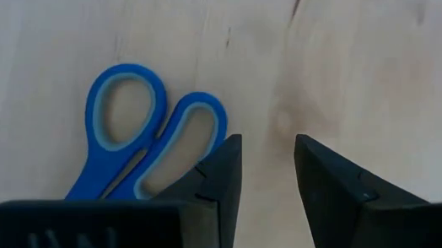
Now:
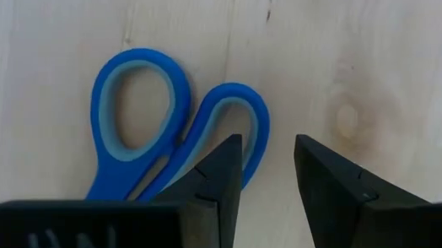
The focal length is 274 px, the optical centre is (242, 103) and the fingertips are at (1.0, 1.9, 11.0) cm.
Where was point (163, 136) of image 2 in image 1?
[144, 132]
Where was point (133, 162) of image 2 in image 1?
[119, 152]
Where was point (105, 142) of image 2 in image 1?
[97, 136]
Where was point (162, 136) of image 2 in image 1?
[143, 132]
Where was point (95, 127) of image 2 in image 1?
[89, 124]
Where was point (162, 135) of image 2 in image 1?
[143, 131]
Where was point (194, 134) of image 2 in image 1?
[169, 131]
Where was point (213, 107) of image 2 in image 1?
[185, 110]
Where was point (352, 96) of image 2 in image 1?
[287, 105]
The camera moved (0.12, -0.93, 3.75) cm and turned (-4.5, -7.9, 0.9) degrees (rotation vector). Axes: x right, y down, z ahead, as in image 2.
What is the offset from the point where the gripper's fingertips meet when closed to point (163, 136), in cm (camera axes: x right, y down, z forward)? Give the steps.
Match in image 1: (144, 132)
Lens distortion: small
Corrected for the turn = (144, 132) rotated by (4.5, 7.9, -0.9) degrees = (186, 111)
Shift in y = 111 − 136 = -25 px
Pixels from centre = 111 − 103 = 8 px
Depth = (focal length × move down − pixels from centre × move ahead) ÷ shift = (274 × (-0.93) − 8 × 3.75) ÷ (-25) = (-254.82 − 30) ÷ (-25) = -284.82 ÷ (-25) = 11.4 cm
Right of the camera = (x − centre x) × depth ÷ focal length = (163 − 242) × 11.4 ÷ 274 = -3.3 cm
Down from the camera = (y − centre y) × depth ÷ focal length = (136 − 103) × 11.4 ÷ 274 = 1.4 cm
Offset = (right, down, depth) − fingertips = (-3.3, 1.4, 11.4) − (1.0, 1.9, 11.0) = (-4.3, -0.5, 0.4) cm
Between the fingers? maybe
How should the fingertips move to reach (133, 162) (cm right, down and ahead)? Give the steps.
Match in image 1: (119, 152)
Lens distortion: small
Corrected for the turn = (119, 152) rotated by (4.5, 7.9, -0.9) degrees = (164, 130)
Shift in y = 130 − 162 = -32 px
Pixels from centre = 130 − 103 = 27 px
Depth = (focal length × move down − pixels from centre × move ahead) ÷ shift = (274 × (-0.93) − 27 × 3.75) ÷ (-32) = (-254.82 − 101.25) ÷ (-32) = -356.07 ÷ (-32) = 11.1 cm
Right of the camera = (x − centre x) × depth ÷ focal length = (133 − 242) × 11.1 ÷ 274 = -4.4 cm
Down from the camera = (y − centre y) × depth ÷ focal length = (162 − 103) × 11.1 ÷ 274 = 2.4 cm
Offset = (right, down, depth) − fingertips = (-4.4, 2.4, 11.1) − (1.0, 1.9, 11.0) = (-5.4, 0.5, 0.1) cm
Between the fingers? no
